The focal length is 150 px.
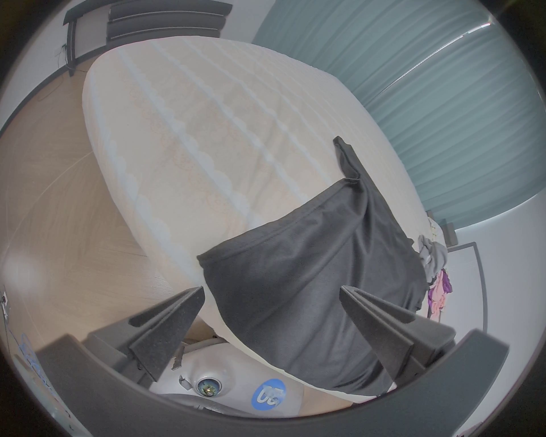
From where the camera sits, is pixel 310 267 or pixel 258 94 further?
pixel 258 94

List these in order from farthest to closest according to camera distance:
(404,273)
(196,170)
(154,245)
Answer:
(404,273) > (196,170) > (154,245)

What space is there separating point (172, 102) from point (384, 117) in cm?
170.3

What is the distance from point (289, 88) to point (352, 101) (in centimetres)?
70.8

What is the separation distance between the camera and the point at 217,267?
113mm

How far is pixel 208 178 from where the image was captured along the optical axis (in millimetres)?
136

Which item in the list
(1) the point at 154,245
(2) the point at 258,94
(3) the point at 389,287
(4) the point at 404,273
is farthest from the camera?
(4) the point at 404,273

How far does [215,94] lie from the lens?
0.17 metres

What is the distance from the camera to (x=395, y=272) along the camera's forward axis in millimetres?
267

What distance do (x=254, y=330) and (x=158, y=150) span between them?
0.19 meters

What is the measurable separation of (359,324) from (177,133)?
22.6cm

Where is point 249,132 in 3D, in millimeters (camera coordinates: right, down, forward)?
(-30, -115, 179)

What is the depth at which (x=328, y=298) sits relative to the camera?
154 mm

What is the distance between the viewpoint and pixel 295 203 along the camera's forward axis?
7.06 inches

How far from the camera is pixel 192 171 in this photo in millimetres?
131

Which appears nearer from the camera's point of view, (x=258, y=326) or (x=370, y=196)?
(x=258, y=326)

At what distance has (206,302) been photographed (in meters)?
0.11

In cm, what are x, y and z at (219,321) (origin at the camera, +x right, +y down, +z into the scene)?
(-4.7, 9.2, 11.0)

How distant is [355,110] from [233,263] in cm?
87.8

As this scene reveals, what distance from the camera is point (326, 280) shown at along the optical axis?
16.0 cm

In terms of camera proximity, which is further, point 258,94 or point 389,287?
point 389,287

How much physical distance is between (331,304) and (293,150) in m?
0.22

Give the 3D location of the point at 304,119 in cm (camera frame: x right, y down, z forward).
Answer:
(6.4, -19.8, 26.0)
